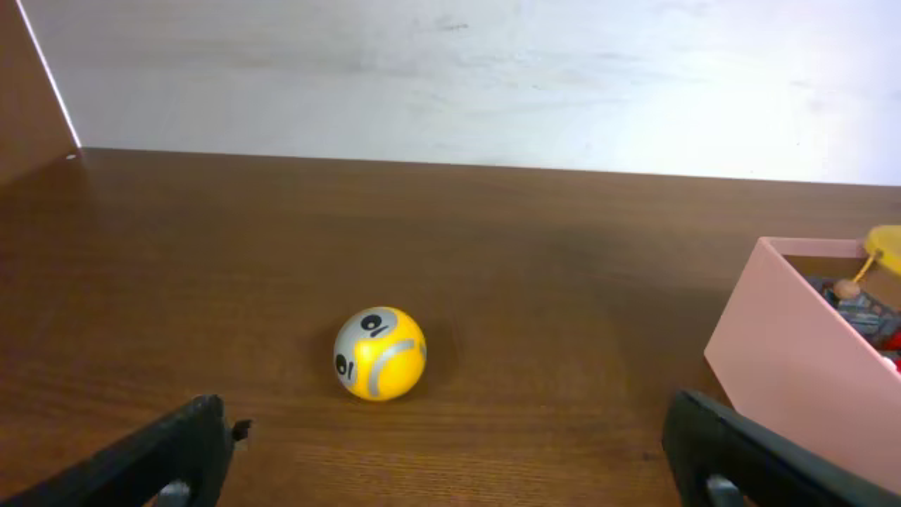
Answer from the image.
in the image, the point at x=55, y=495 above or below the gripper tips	Below.
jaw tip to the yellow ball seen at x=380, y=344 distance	17.9 cm.
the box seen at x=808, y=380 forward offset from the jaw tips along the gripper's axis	11.4 cm.
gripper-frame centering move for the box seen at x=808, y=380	Right 18.7 cm, down 9.2 cm.
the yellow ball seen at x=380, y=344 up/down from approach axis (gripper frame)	Down 9.3 cm.
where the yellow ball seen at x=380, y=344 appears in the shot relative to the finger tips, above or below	Above.
